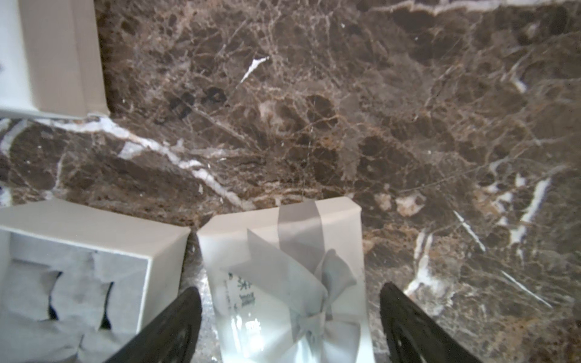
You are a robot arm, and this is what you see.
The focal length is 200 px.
How far must the arm move sideways so the gripper is aligned with the grey satin bow at (297, 275)? Answer: 0.1 in right to line up with the grey satin bow at (297, 275).
How far is it from the fingertips to the lift-off lid box at (94, 220)? Answer: Around 4.0 in to the lift-off lid box at (94, 220).
